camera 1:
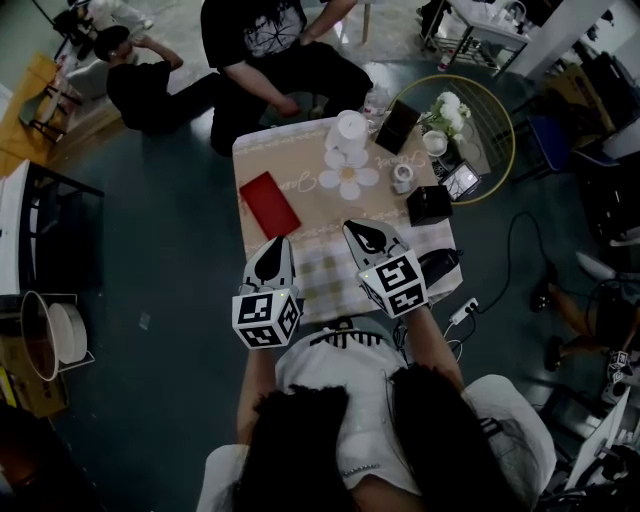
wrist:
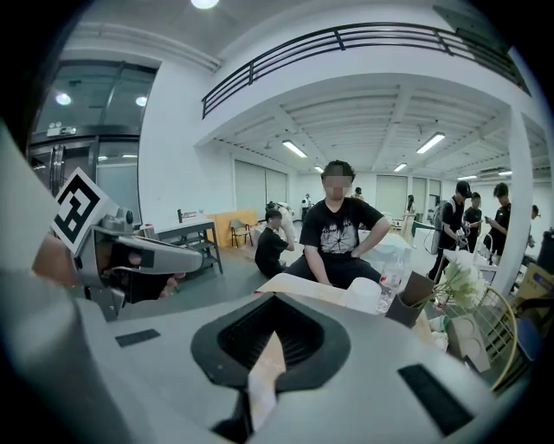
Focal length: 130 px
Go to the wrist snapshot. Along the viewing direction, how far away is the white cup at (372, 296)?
0.28 m.
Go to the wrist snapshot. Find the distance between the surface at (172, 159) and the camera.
2.05 m.
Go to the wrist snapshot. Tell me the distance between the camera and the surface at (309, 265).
0.83 m.
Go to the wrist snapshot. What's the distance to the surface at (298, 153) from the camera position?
3.13 m.
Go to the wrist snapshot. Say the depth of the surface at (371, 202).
4.44 m.
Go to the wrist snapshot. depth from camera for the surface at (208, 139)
2.17 m.
